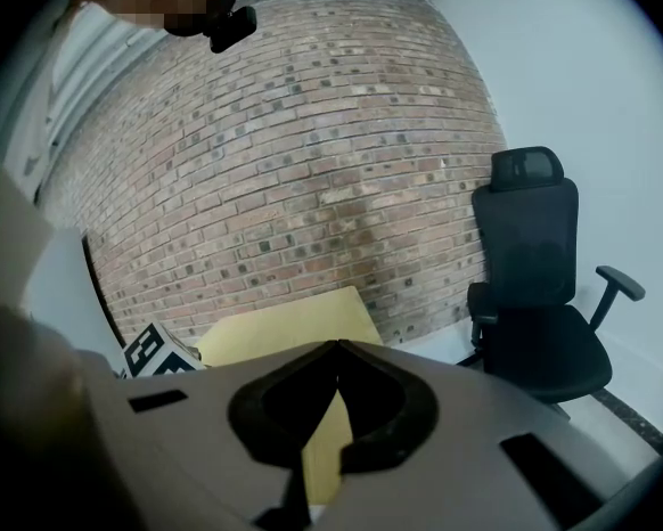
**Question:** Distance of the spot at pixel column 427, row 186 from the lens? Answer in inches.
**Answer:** Around 24.0 in.

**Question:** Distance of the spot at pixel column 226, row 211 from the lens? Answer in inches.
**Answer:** Around 23.4 in.

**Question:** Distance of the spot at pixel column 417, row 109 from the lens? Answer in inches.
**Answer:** Around 20.4 in.

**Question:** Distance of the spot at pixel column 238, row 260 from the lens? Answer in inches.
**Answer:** Around 25.5 in.

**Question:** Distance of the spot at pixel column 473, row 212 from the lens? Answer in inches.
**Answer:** Around 25.2 in.

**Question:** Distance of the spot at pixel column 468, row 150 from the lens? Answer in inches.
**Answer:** Around 22.4 in.

